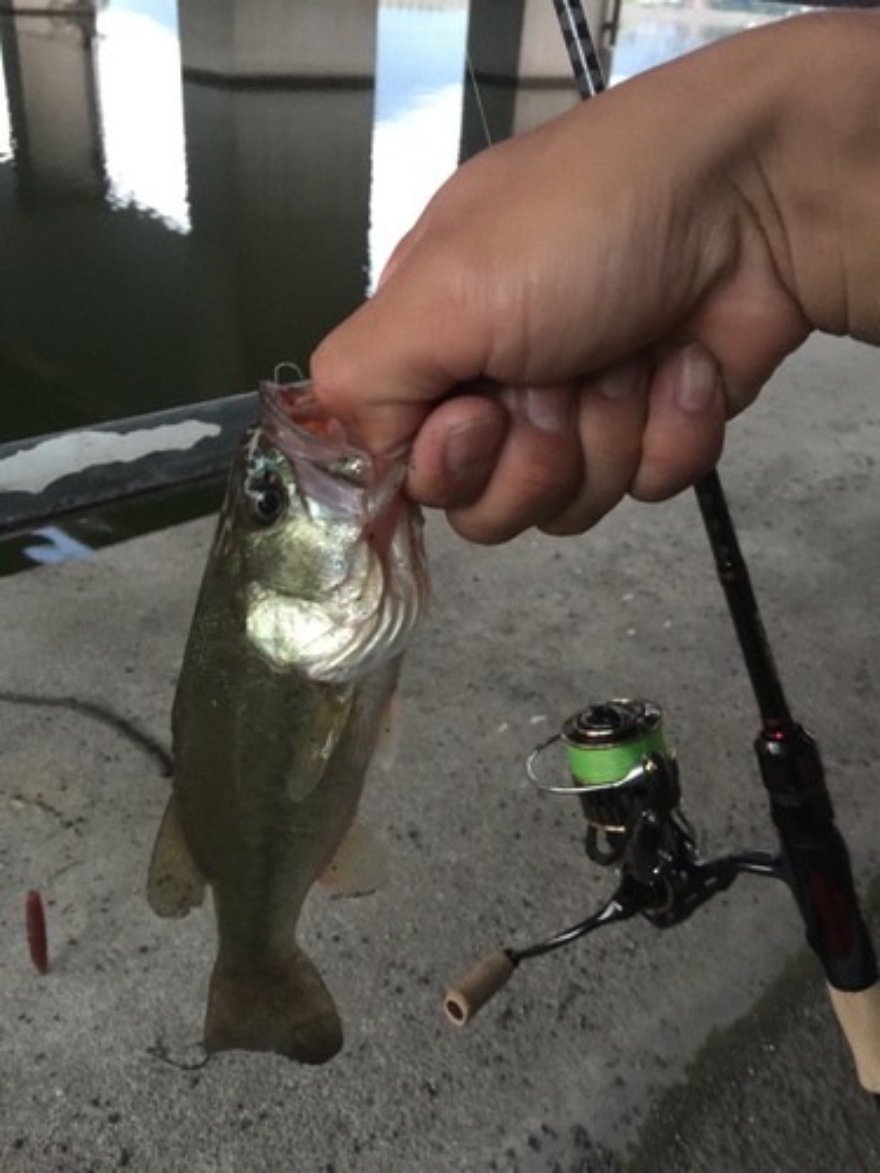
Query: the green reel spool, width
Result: Somewhere near 0.042 meters.
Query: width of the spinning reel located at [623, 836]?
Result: I'd estimate 0.114 meters.
